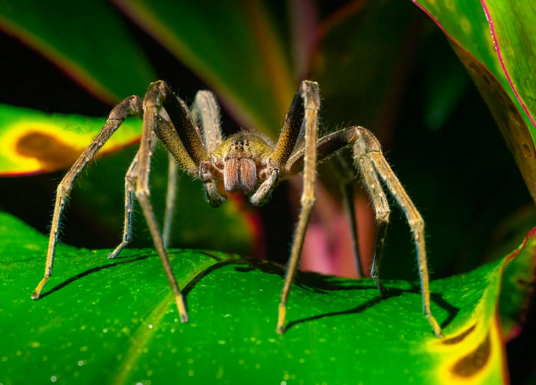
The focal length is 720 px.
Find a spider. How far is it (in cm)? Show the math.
Location: (240, 174)
Edge pixels: (83, 154), (408, 196)
Size in pixels = sqrt((408 - 83)^2 + (196 - 154)^2) = 328 px
Real size ≈ 8.2 cm
Depth = focal length * real size / size in pixels = 720 * 8.2 / 328 = 18.0 cm
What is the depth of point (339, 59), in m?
0.189
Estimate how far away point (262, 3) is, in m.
0.194
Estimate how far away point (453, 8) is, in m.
0.143
